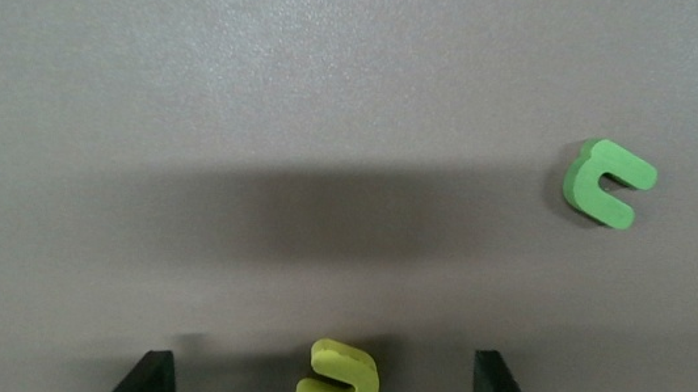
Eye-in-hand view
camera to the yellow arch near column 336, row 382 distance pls Approximately 16.6 cm.
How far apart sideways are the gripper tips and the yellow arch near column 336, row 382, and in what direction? Right by 0.4 cm.
